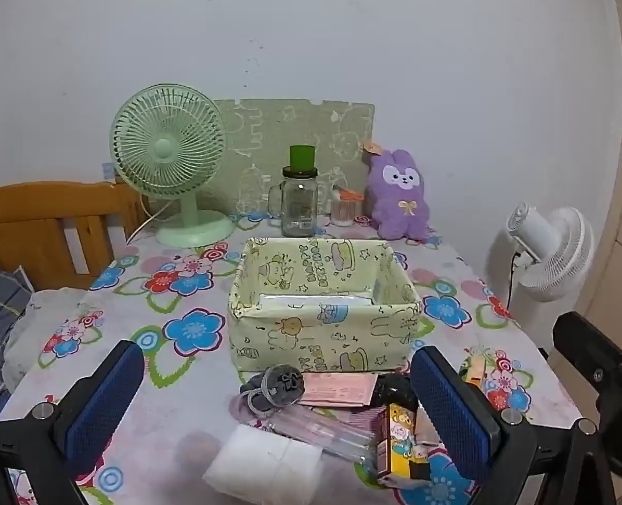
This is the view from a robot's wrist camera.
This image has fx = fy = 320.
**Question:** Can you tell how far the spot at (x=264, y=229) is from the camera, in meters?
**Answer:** Roughly 0.707 m from the viewpoint.

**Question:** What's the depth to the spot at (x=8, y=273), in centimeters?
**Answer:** 68.7 cm or so.

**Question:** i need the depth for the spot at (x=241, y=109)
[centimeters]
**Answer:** Somewhere near 67.9 cm.

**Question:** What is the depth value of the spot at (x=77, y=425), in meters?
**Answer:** Depth: 0.055 m.

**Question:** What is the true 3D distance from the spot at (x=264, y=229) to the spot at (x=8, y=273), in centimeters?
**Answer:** Just about 87.9 cm.

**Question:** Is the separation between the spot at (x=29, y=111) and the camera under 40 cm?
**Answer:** No.

